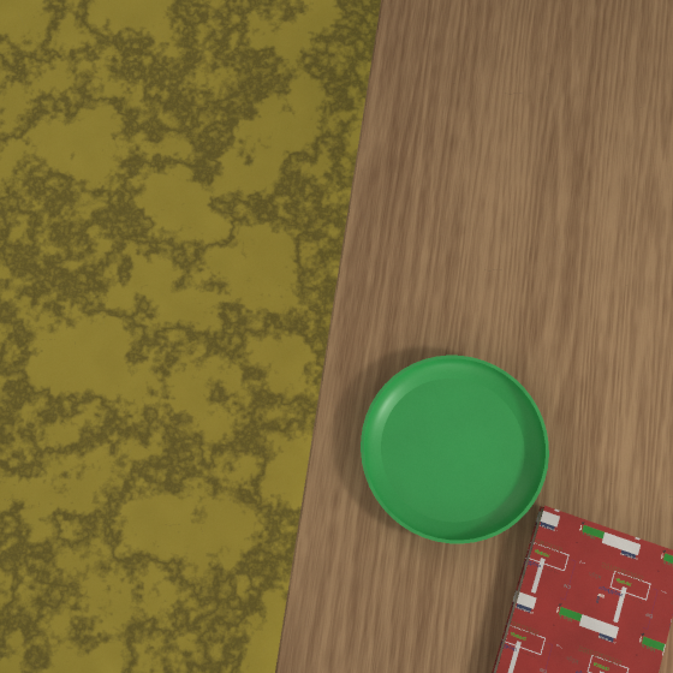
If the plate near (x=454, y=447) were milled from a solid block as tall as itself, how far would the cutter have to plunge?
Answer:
~1.6 cm
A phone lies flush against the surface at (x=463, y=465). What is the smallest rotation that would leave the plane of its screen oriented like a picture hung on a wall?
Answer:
~90°
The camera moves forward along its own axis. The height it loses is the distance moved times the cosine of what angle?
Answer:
~13°
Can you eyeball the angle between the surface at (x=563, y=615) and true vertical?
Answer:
~90°
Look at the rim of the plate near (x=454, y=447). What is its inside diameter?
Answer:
~17.4 cm
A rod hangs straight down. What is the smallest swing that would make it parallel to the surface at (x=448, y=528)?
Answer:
~64°
